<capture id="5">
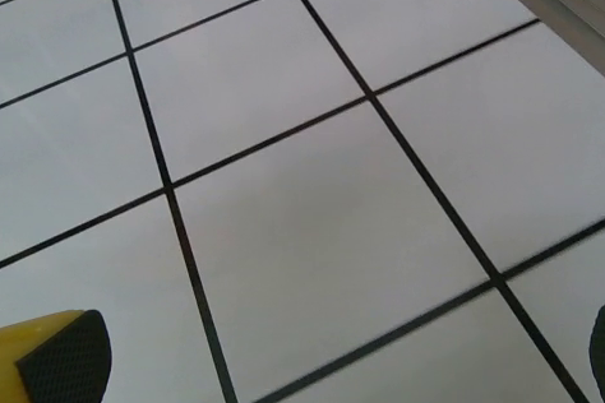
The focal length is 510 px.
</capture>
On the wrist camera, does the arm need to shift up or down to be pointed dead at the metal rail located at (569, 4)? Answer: up
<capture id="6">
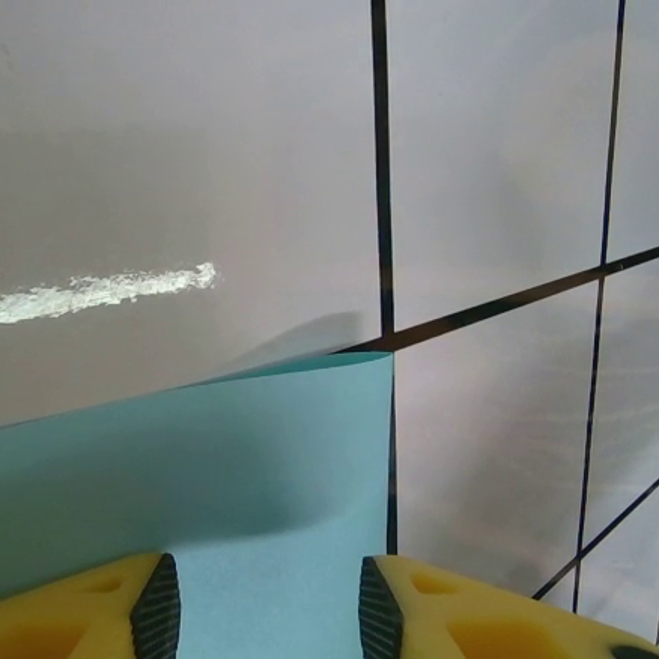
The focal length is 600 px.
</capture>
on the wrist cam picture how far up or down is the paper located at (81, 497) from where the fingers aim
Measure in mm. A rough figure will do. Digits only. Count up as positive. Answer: +19
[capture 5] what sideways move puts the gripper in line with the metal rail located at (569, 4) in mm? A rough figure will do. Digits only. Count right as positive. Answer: +113
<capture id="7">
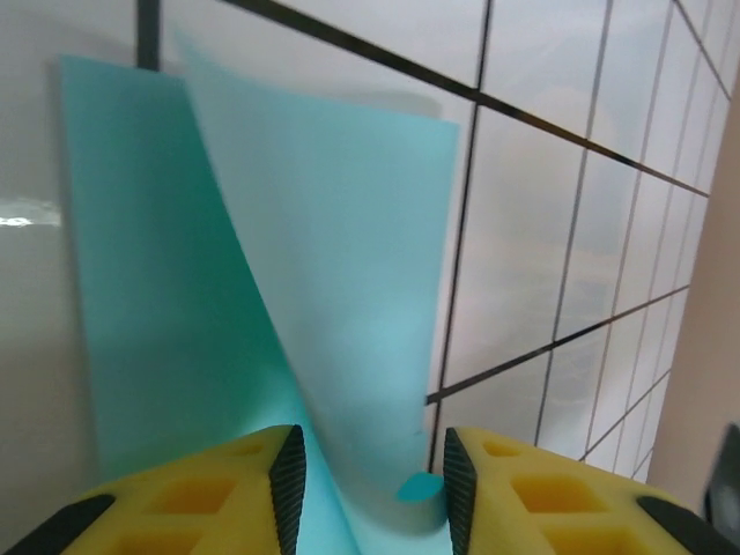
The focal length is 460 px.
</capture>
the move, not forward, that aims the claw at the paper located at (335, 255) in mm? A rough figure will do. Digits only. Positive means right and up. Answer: [-9, +28]
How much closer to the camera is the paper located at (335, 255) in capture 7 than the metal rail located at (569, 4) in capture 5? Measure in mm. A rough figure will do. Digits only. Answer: 140
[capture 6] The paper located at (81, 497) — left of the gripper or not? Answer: yep
